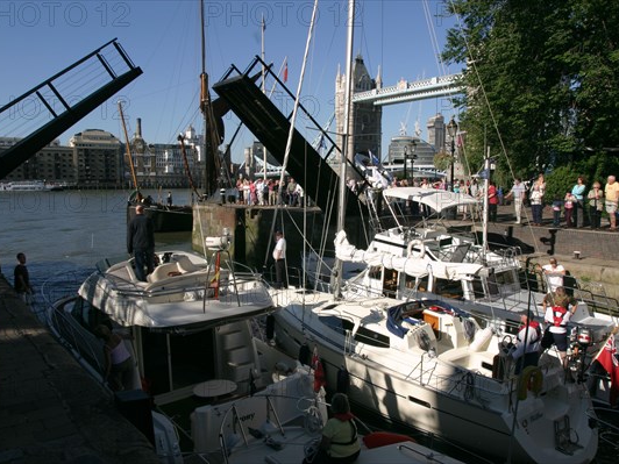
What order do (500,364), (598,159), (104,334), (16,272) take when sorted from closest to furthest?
(104,334) → (500,364) → (16,272) → (598,159)

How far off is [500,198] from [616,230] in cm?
960

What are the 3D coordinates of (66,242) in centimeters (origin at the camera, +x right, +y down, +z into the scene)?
(-1427, 62, 3123)

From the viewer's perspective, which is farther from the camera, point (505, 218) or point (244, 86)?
point (505, 218)

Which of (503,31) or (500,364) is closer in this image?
(500,364)

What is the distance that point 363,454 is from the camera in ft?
17.9

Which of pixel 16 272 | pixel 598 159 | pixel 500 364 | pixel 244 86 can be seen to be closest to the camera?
pixel 500 364

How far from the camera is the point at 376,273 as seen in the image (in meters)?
13.3

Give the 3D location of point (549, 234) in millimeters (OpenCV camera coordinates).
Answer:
(8081, 78, 17579)

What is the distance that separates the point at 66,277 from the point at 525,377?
64.3 feet

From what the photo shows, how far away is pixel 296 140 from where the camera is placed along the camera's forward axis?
17962 millimetres

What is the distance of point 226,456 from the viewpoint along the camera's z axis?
5.83 m

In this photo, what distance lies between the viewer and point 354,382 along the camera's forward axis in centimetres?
948

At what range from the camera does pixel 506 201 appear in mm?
26612

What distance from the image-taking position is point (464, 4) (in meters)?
22.7

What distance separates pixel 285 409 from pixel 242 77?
37.9ft

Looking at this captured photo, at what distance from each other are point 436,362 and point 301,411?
2551mm

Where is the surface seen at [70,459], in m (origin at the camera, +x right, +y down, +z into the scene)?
(-1.72, 1.64, 3.82)

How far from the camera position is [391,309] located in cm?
969

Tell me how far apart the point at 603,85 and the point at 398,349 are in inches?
589

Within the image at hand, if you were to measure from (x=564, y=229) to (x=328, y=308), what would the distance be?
1029 cm

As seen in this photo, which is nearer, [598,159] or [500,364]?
[500,364]

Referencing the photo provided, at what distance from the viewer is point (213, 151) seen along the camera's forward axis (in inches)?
994
